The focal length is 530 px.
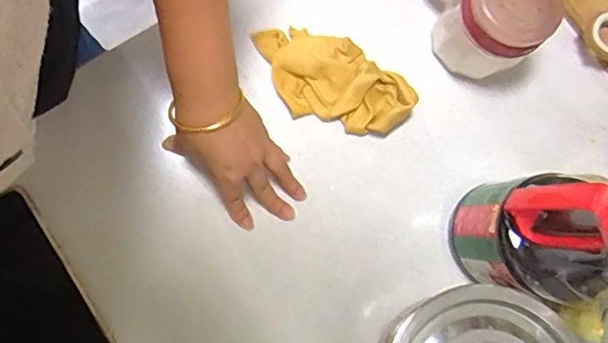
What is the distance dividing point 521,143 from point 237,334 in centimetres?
34.3

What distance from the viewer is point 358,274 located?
1.744ft

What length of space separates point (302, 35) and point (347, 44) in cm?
4.5

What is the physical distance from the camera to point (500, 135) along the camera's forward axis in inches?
22.46

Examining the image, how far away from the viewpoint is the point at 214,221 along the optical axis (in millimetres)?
507

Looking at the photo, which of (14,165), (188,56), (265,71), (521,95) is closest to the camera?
(14,165)

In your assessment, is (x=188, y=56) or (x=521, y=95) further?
(x=521, y=95)

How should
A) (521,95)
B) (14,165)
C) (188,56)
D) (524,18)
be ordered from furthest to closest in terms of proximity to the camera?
(521,95)
(524,18)
(188,56)
(14,165)

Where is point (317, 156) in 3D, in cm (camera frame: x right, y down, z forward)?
(1.3, -1.5, 53.2)

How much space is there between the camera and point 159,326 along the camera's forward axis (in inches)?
19.38

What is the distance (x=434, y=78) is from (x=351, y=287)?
228 mm

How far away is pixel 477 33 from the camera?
19.09 inches

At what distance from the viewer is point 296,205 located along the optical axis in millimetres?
526

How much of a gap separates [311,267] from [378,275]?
64mm

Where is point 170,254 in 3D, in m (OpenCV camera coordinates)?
(-0.126, 0.078, 0.501)

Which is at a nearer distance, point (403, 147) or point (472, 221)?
point (472, 221)

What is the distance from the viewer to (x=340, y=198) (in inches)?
21.09

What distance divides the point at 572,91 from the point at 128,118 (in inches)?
18.21

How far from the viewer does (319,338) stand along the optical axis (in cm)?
52.0

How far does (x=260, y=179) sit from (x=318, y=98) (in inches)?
4.12

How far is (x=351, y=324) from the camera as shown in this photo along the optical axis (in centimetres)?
52.3

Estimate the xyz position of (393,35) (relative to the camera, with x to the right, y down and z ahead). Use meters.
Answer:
(0.092, -0.142, 0.560)
